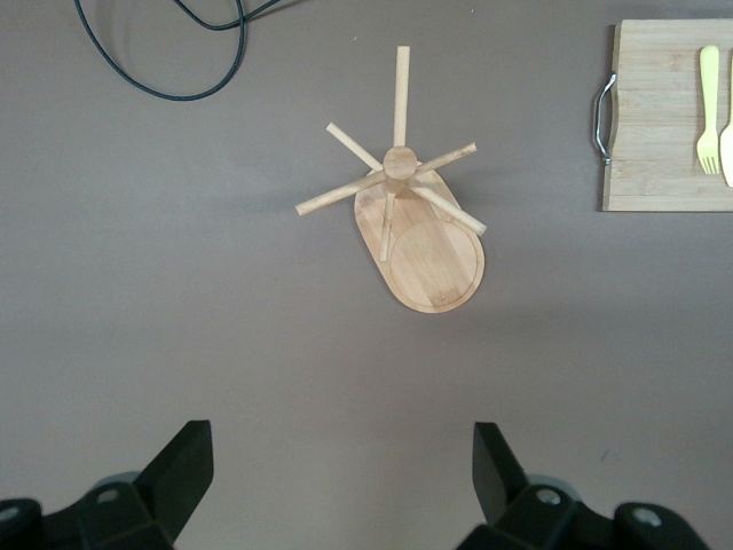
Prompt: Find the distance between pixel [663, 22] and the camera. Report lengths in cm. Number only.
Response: 56

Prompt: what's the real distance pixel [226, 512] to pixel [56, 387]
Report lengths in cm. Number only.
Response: 31

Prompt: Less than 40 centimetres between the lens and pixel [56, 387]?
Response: No.

